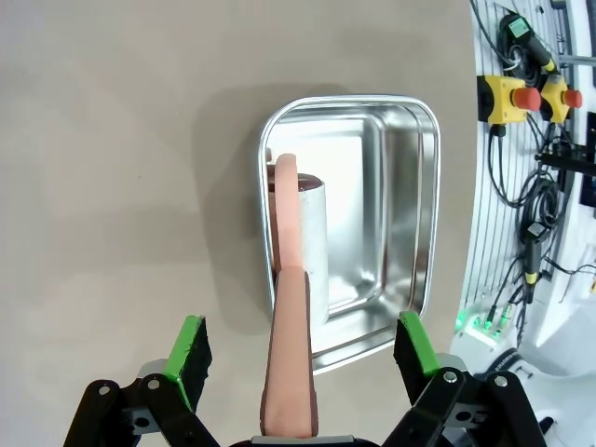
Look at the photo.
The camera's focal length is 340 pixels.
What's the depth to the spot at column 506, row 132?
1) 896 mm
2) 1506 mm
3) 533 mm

3)

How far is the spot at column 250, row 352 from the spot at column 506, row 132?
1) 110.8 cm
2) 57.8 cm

2)

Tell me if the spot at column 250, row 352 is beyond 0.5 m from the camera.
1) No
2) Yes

1)

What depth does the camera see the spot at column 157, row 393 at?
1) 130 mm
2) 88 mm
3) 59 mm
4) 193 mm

2)

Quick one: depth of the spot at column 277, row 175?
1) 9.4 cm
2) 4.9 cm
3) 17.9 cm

3)

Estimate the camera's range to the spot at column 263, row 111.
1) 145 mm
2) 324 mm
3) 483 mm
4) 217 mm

4)

